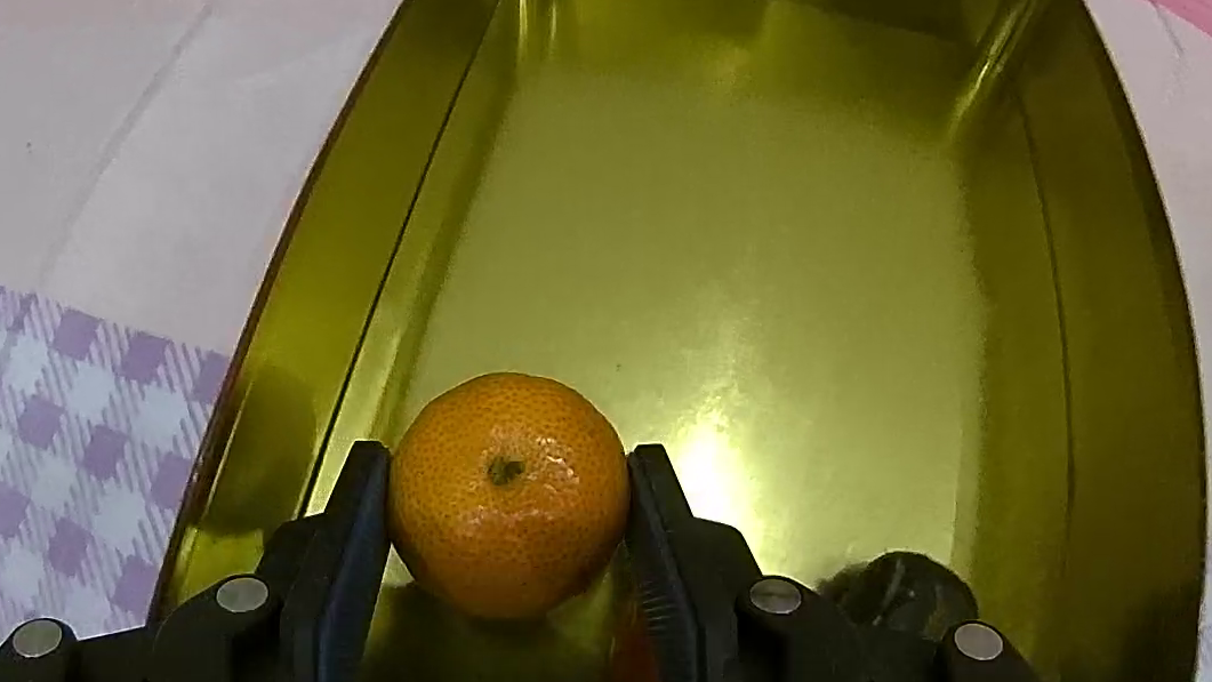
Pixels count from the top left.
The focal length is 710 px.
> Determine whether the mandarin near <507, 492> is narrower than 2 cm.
No
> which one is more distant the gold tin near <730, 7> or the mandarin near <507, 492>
The gold tin
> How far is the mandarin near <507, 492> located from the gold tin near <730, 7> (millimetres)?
Approximately 173 mm
